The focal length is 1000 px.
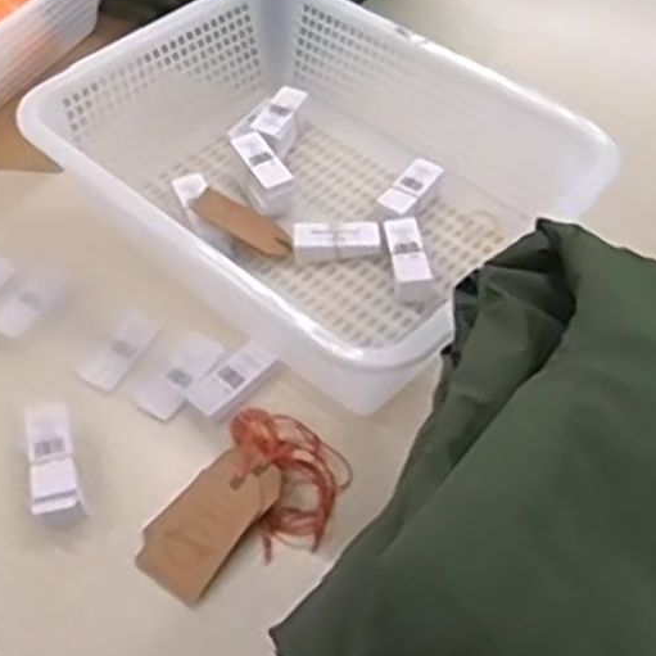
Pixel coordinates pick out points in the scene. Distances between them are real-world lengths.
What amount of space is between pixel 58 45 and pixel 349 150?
1.207ft

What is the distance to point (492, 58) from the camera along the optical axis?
4.343 ft

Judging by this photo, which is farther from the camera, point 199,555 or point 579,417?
point 199,555

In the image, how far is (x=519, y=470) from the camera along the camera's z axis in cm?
53.9

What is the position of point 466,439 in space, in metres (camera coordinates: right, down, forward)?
(0.080, 0.062, 0.599)

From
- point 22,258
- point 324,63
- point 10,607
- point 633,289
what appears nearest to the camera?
point 633,289

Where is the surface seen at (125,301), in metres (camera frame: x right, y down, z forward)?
(-0.186, -0.027, 0.924)

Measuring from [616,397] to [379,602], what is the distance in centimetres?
17.6

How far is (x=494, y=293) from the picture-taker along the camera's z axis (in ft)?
2.150

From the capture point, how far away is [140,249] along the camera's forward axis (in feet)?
3.171

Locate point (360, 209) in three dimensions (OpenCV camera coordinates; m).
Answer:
(0.033, -0.122, 1.018)

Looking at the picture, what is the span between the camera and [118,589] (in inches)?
30.40

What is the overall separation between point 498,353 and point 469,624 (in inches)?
7.31

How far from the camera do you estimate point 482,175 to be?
1015mm

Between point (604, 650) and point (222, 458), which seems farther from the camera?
point (222, 458)

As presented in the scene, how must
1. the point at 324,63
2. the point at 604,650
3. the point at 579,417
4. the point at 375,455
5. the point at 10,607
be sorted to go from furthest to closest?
1. the point at 324,63
2. the point at 375,455
3. the point at 10,607
4. the point at 579,417
5. the point at 604,650

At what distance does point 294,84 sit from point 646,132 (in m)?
0.480

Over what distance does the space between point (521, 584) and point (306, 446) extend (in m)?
0.348

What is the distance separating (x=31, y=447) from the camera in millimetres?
803

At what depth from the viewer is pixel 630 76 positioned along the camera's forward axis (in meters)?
1.285

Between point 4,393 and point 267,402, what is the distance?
22.2 cm

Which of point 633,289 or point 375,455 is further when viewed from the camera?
point 375,455

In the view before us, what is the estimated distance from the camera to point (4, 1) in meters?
1.057
